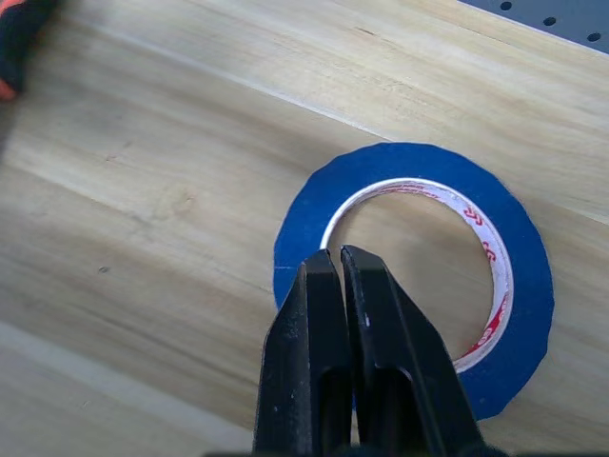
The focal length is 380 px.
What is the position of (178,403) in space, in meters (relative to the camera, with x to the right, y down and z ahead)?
(-0.043, 0.062, 0.134)

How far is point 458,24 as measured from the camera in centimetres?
18.9

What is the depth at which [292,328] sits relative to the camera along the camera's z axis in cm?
6.9

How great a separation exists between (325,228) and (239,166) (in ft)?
0.155

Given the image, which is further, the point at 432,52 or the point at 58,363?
the point at 432,52

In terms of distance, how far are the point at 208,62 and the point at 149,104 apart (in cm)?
3.4

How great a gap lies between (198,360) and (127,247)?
5.2 centimetres

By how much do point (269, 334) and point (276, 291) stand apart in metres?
0.070

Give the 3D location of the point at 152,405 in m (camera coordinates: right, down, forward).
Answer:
(-0.052, 0.063, 0.133)

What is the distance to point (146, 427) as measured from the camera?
0.131 meters

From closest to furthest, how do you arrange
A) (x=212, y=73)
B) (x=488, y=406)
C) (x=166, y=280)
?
(x=488, y=406), (x=166, y=280), (x=212, y=73)

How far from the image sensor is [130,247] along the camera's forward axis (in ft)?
0.483

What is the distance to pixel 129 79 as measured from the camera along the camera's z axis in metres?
0.168

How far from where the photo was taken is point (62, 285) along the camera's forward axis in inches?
5.59

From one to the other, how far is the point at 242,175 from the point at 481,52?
13.5cm

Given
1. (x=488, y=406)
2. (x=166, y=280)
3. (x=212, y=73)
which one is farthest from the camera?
(x=212, y=73)

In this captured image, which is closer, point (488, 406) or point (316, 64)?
point (488, 406)

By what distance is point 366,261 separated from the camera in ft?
0.280

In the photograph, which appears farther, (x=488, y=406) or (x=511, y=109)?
(x=511, y=109)

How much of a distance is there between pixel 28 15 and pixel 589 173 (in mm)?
263

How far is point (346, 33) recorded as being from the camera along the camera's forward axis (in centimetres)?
18.4

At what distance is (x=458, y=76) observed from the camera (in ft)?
0.590

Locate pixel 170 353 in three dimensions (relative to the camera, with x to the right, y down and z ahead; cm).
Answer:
(-4.7, 4.6, 13.8)
